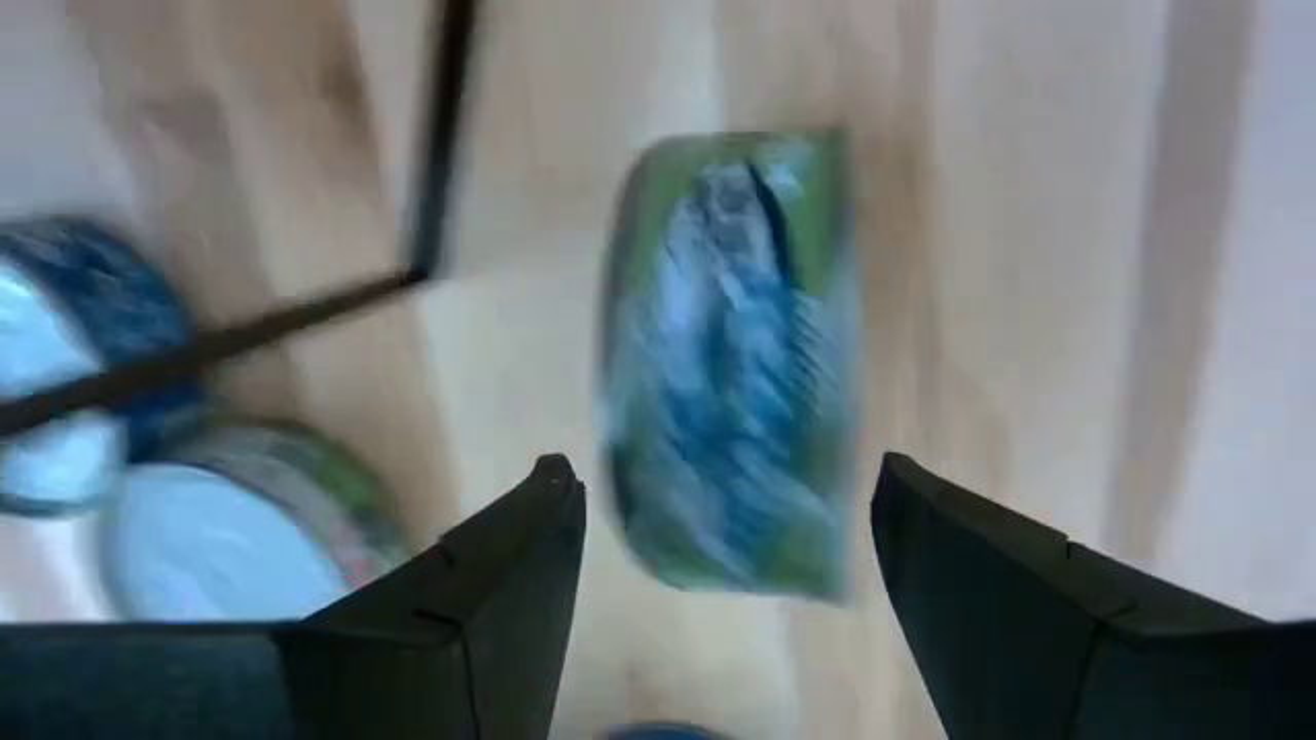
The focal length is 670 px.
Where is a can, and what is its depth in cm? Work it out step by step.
Position in the image: (249, 531)
Edges: (103, 521), (391, 521)
Size in pixels = 391 - 103 = 288 px
Actual size ~ 8.6 cm
Depth = focal length * actual size / size in pixels = 670 * 8.6 / 288 = 20.0 cm
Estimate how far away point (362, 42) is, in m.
0.16
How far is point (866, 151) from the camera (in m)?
0.15
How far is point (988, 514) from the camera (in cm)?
8.2
